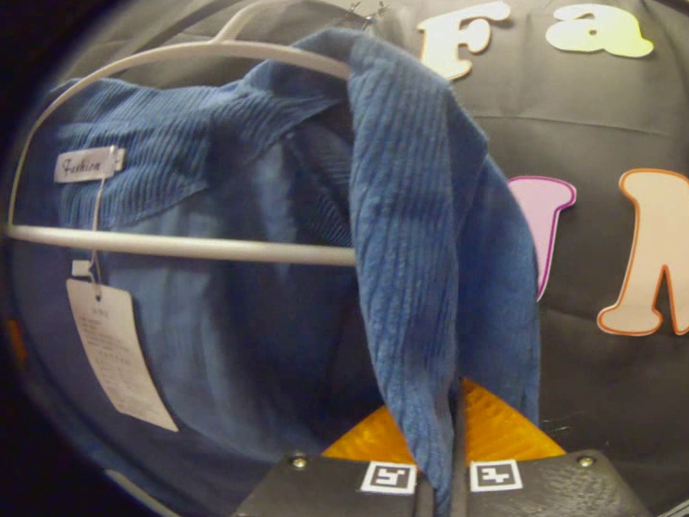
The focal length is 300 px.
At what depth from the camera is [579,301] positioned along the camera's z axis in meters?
0.354

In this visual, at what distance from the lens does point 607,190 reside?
0.303 m

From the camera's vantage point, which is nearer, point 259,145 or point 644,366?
point 259,145

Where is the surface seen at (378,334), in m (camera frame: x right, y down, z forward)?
(0.009, 0.026, 0.088)

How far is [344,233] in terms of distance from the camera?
12.9 centimetres

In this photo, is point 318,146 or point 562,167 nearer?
point 318,146

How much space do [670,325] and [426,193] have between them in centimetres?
50.7

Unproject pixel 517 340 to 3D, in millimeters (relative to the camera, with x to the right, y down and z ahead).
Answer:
(96, 55, 142)

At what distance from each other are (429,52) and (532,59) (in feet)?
0.931

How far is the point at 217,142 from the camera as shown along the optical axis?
0.116 metres

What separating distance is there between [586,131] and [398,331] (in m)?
0.506

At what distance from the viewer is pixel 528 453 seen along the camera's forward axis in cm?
6.0

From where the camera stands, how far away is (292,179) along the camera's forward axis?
12.7cm

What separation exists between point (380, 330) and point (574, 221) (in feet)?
1.443

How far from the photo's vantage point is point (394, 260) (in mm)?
87

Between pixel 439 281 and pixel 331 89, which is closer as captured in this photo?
pixel 439 281

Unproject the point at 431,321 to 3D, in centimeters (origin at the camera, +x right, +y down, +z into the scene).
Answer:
(2.7, 2.4, 9.1)

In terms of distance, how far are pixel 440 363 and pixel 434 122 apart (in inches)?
3.77

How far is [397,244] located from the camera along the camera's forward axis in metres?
0.087

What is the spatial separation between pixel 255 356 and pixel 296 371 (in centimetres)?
2.4

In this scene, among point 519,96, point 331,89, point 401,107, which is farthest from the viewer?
point 519,96

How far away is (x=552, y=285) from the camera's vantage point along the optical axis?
15.37 inches

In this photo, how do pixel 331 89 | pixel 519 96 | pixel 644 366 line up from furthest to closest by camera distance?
pixel 519 96 > pixel 644 366 > pixel 331 89
